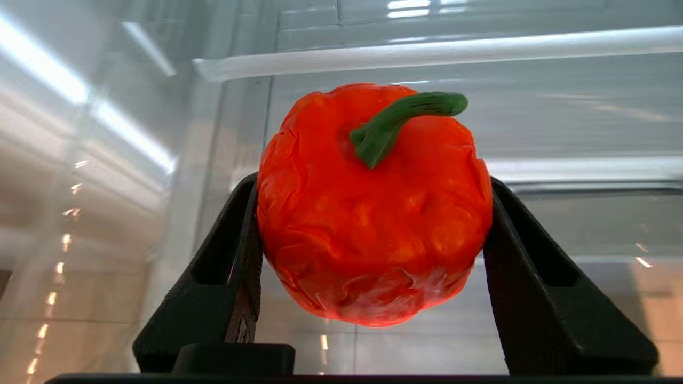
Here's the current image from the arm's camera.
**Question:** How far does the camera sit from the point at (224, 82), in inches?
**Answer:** 11.4in

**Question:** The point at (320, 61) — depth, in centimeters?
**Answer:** 28.3cm

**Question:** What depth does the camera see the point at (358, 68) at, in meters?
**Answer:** 0.311m

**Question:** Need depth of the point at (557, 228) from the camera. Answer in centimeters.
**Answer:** 30.8cm

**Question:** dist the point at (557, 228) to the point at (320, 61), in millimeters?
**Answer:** 256mm

